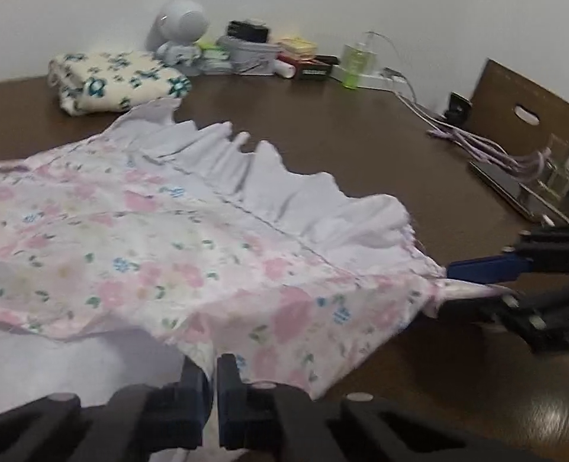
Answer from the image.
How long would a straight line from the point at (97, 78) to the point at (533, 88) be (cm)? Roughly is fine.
121 centimeters.
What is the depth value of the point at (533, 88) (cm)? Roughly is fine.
113 centimeters.
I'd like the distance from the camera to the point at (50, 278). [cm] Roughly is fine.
21 centimeters.
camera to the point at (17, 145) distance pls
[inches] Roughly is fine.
15 inches.
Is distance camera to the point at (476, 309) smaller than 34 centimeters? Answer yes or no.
Yes.
